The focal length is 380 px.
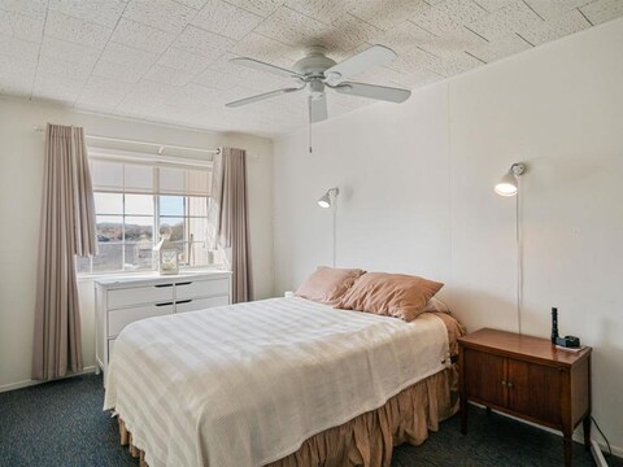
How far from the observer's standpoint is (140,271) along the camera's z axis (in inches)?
157

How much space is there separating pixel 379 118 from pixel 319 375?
2.43m

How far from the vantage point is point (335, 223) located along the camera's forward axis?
3.95 metres

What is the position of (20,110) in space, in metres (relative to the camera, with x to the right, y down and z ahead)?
(-2.49, -1.05, 3.27)

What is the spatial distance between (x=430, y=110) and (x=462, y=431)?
7.67 ft

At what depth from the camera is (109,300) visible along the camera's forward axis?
10.8 ft

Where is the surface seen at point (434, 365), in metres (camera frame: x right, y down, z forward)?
(0.80, 0.86, 2.48)

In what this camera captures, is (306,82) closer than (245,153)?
Yes

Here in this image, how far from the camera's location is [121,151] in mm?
3795

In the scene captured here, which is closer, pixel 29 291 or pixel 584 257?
pixel 584 257

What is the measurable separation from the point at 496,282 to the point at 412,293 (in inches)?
23.2

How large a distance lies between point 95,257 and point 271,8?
2.94 m

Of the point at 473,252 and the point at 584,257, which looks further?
the point at 473,252

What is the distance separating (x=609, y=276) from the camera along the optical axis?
221 cm

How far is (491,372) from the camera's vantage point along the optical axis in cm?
230

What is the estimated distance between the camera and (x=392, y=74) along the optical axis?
9.24ft

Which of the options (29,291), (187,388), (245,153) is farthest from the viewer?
(245,153)

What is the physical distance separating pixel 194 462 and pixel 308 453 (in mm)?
581

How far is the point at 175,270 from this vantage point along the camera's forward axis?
3.90 meters

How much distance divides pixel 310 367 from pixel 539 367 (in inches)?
50.2

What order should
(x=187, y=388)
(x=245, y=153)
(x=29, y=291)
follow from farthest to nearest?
(x=245, y=153), (x=29, y=291), (x=187, y=388)

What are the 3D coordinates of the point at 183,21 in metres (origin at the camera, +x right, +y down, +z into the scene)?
(-0.70, -1.16, 2.09)

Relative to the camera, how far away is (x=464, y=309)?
288 centimetres
